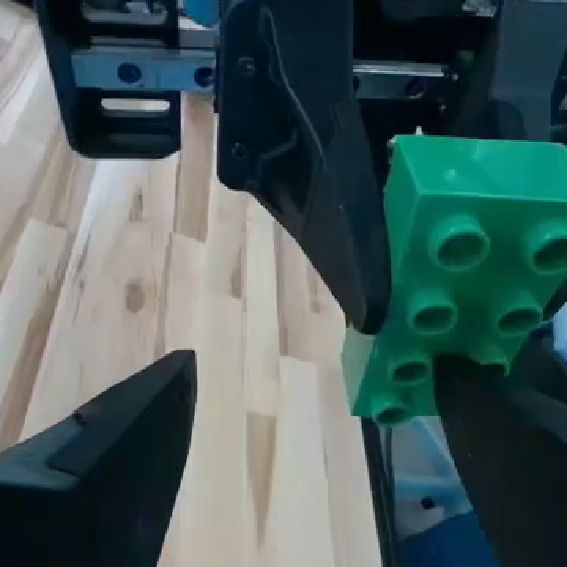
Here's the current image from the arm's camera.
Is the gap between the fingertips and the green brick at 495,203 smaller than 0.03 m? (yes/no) no
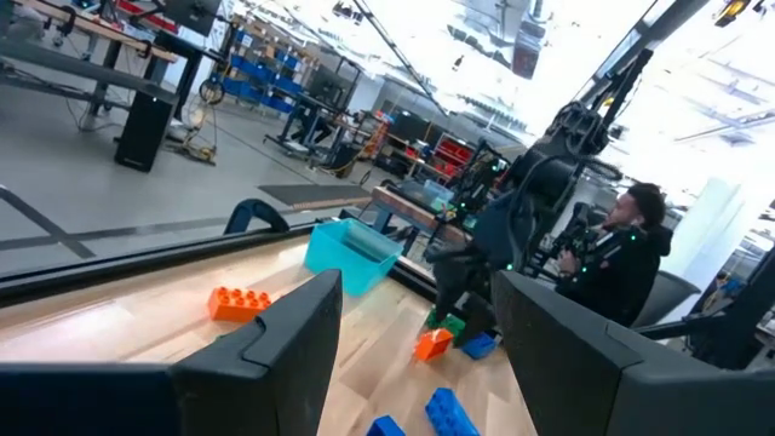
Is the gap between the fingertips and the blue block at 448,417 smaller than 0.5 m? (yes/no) yes
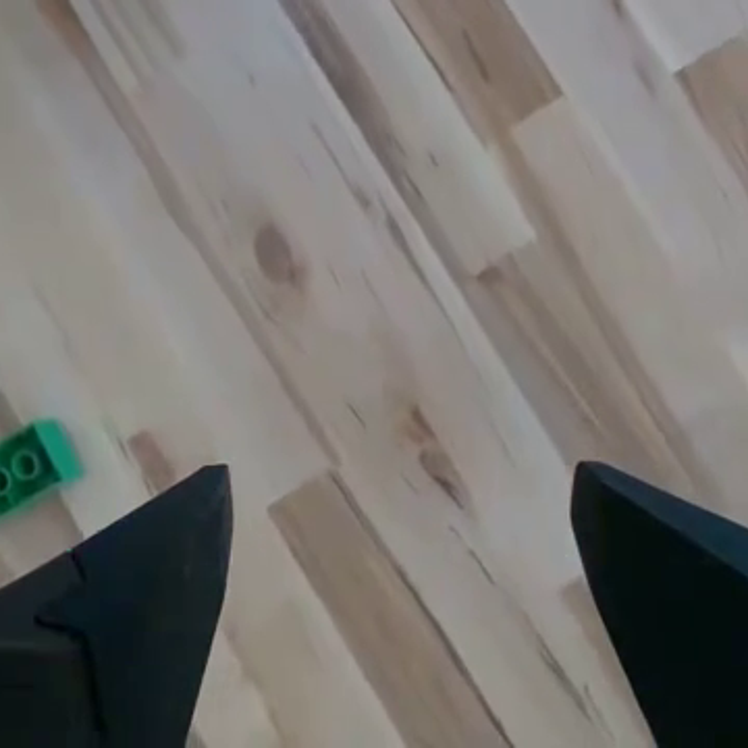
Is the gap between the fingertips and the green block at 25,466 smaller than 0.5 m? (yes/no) yes
